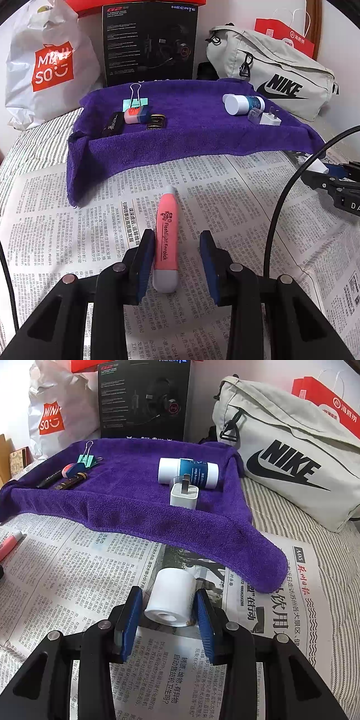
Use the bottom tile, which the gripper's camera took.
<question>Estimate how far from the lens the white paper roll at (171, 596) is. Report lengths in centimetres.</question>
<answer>9.9</answer>
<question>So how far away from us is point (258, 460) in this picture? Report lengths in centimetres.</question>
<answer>23.9</answer>
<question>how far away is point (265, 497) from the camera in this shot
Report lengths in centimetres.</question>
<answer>24.4</answer>
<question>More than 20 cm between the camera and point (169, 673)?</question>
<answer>Nope</answer>
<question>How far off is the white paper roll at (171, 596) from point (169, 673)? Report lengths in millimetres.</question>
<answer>51</answer>
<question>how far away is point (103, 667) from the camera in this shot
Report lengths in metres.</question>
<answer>0.047</answer>
